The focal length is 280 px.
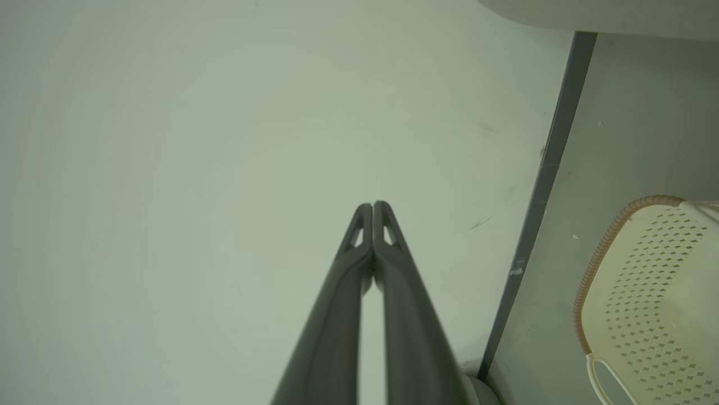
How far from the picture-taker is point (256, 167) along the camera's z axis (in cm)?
49.5

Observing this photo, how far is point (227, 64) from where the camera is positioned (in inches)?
17.01

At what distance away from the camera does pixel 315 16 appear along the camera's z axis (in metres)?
0.429

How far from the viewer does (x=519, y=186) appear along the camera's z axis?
1.935 feet

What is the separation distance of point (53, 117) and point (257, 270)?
1.345 feet

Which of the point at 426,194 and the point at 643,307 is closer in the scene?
the point at 643,307

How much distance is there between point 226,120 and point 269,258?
0.872 ft

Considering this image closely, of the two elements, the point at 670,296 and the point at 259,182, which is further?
the point at 259,182

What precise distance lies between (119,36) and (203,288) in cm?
44.8

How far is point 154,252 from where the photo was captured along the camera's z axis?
20.40 inches

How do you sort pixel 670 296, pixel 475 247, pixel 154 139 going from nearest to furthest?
pixel 670 296, pixel 154 139, pixel 475 247

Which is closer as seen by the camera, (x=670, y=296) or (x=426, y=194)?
(x=670, y=296)

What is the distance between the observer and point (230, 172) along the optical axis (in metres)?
0.490

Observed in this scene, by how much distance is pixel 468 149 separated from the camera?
54.5 centimetres

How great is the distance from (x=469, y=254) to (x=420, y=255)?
4.65 inches

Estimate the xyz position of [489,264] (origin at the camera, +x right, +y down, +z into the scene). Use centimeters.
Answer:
(30.3, 9.2, 65.3)

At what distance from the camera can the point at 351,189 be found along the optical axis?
53.7 centimetres

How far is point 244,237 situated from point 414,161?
1.181 feet

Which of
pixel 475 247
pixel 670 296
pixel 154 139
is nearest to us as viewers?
pixel 670 296

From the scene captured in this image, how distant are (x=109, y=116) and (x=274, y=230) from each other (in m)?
0.318

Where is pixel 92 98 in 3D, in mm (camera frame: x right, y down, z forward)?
(-421, -197, 413)

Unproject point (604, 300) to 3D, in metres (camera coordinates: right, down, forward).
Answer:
(0.293, 0.091, 0.326)

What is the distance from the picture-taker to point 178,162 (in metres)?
0.470
